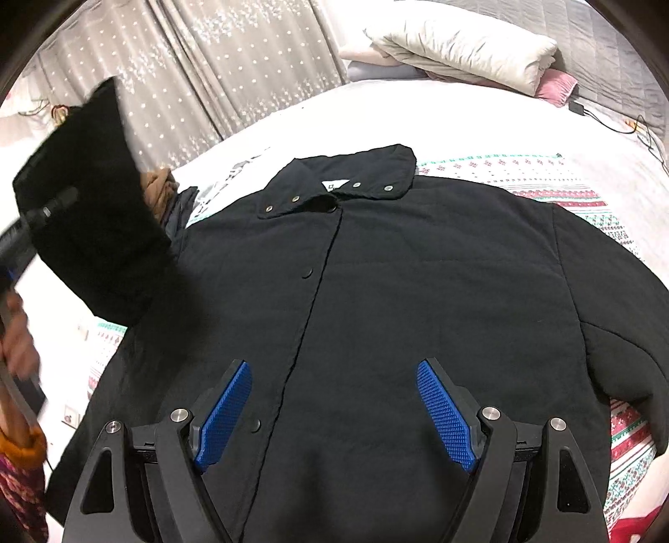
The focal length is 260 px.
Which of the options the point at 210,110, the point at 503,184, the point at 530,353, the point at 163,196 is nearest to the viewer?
the point at 530,353

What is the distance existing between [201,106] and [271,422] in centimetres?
237.0

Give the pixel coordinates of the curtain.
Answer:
(209, 62)

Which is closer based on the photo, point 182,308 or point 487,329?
point 487,329

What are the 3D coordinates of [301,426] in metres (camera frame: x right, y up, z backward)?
(-0.027, -0.100, -0.176)

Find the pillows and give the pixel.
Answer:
[459,53]

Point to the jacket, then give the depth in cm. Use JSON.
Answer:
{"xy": [417, 293], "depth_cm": 21.4}

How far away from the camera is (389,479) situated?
136 millimetres

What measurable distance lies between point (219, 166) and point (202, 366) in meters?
0.724

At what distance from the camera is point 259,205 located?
376 mm

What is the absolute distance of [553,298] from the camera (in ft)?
0.536

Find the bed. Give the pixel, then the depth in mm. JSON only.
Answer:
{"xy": [481, 121], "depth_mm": 421}

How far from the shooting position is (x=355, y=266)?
253mm

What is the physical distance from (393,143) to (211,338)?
45.5cm

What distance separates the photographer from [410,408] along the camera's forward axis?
16.2cm

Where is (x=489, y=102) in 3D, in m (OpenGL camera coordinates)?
(0.447, 0.560, -0.500)

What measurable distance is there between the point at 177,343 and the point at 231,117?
225.5cm

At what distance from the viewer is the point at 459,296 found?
0.199m

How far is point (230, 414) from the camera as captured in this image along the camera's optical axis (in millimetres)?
86

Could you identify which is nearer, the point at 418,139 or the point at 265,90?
the point at 418,139

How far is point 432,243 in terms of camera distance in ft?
0.793
